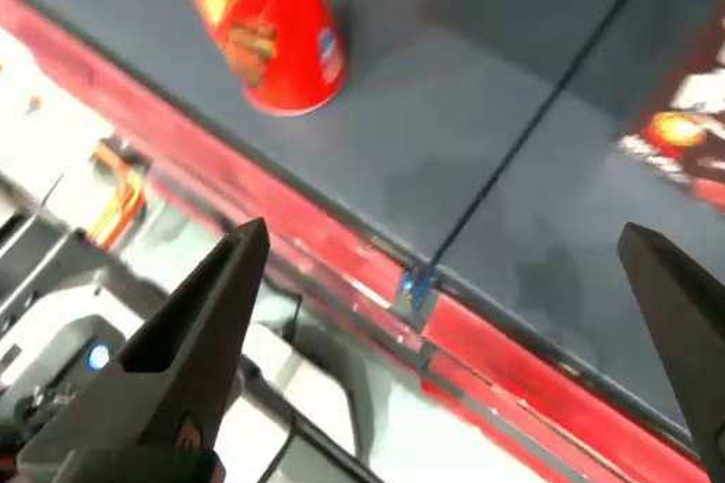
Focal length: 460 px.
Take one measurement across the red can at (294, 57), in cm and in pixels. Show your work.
True size: about 6.4 cm
Edge pixels: (225, 57), (344, 57)
Size in pixels = 344 - 225 = 119 px
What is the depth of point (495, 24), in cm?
29.3
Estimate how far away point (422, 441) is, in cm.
109.8
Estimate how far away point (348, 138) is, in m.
0.274
